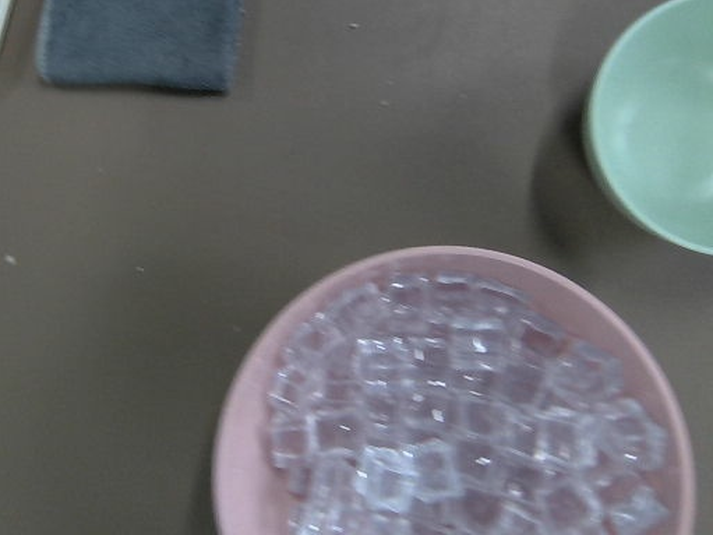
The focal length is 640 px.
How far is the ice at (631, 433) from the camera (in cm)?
29.5
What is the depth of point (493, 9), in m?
0.39
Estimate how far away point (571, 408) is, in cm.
29.8
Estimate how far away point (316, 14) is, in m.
0.40
